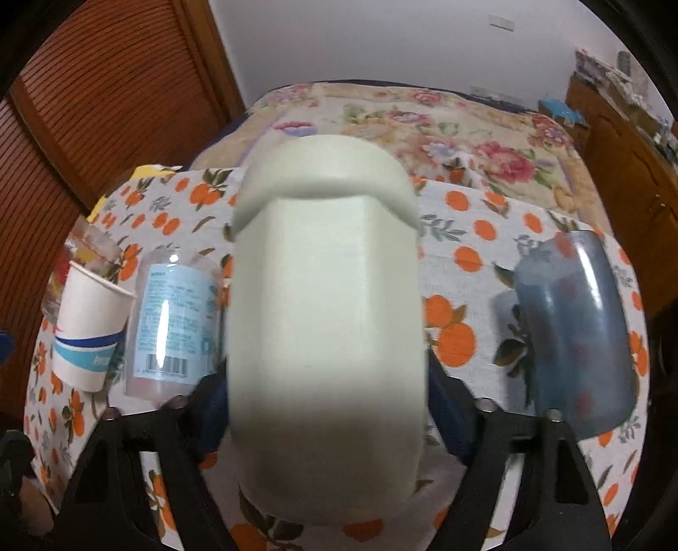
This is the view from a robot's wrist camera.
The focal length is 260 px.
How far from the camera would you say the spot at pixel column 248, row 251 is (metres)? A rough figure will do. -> 0.09 metres
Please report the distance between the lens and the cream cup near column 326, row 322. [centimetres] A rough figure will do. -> 7 centimetres
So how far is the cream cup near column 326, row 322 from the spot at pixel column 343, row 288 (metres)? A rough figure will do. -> 0.01 metres
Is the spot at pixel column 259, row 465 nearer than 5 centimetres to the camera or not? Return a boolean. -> false
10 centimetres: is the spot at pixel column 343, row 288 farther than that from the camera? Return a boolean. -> false
